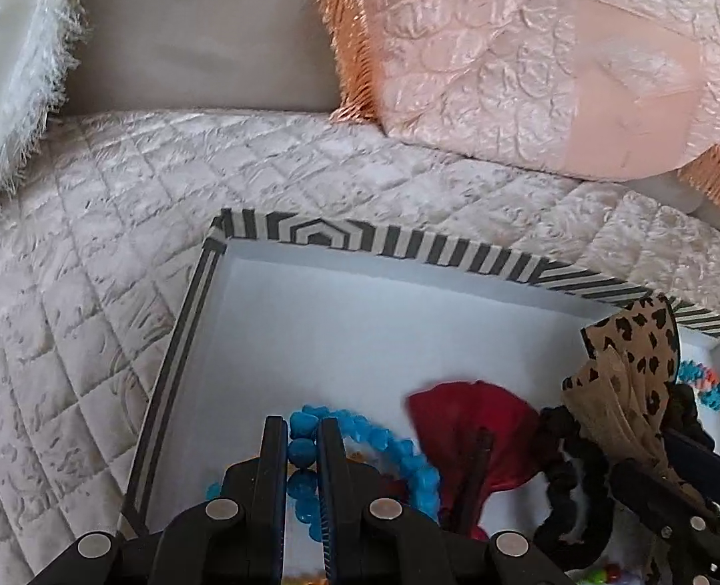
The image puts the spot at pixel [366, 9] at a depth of twenty-one centimetres.
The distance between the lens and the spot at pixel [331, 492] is eight centimetres.
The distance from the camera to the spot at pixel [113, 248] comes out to twenty centimetres.
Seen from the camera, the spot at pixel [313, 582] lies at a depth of twelve centimetres.
